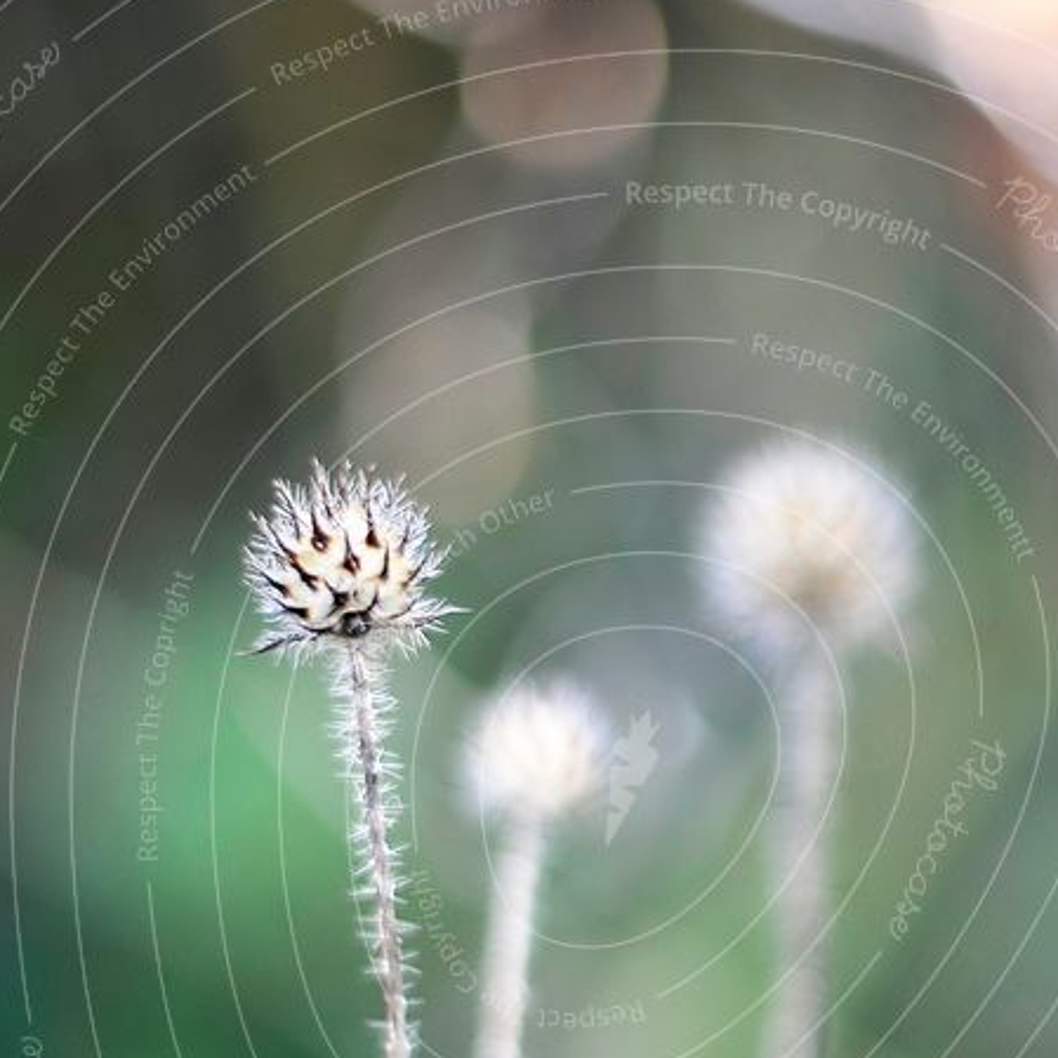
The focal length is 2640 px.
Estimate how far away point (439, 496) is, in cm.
16.5
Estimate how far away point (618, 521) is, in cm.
16.6
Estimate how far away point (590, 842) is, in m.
0.165
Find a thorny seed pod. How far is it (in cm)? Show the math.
Location: (807, 545)
Endpoints: (712, 503), (908, 590)
Apparent span = √((908 - 712)² + (590 - 503)²) = 214 px
True span ≈ 1.3 cm
Distance = focal length × true span / apparent span = 2640 × 1.3 / 214 = 16.0 cm
